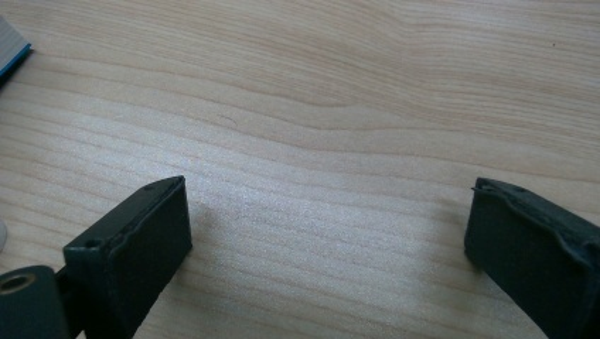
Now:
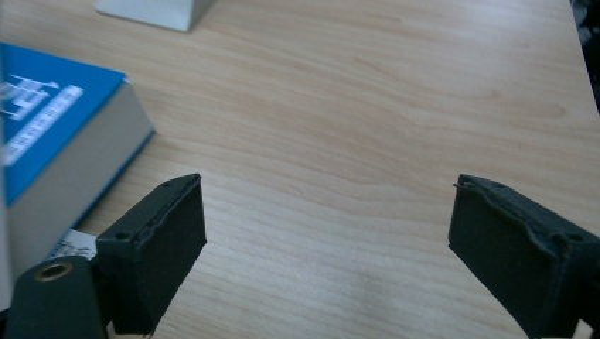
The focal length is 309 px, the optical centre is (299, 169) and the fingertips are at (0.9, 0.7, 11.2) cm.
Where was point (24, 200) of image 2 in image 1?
out of view
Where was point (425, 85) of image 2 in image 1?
out of view
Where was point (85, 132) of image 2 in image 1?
out of view
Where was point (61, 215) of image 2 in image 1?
out of view
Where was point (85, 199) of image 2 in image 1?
out of view
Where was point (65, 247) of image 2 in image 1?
out of view
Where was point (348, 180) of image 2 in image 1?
[304, 102]
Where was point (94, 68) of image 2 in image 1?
out of view
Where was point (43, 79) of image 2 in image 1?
out of view
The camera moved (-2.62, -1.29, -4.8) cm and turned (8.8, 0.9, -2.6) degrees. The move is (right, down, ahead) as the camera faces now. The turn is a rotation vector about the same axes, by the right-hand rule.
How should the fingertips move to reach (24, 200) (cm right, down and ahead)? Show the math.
Same point in image 1: out of view, so can't triangulate
Depth by eye ≈ 11.3 cm
Right of the camera ≈ -10.2 cm
Down from the camera ≈ 1.2 cm
From the fingertips = (right, down, depth) − fingertips = (-10.2, 1.2, 11.3) − (0.9, 0.7, 11.2) = (-11.1, 0.5, 0.1) cm
Between the fingers? no
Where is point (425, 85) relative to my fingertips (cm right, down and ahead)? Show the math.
Same point in image 1: out of view, so can't triangulate
Depth by eye ≈ 20.6 cm
Right of the camera = (x − centre x) × depth / focal length = (425 − 299) × 20.6 / 309 = 8.4 cm
Down from the camera = (y − centre y) × depth / focal length = (85 − 169) × 20.6 / 309 = -5.6 cm
From the fingertips = (right, down, depth) − fingertips = (8.4, -5.6, 20.6) − (0.9, 0.7, 11.2) = (7.5, -6.3, 9.4) cm
Between the fingers? no
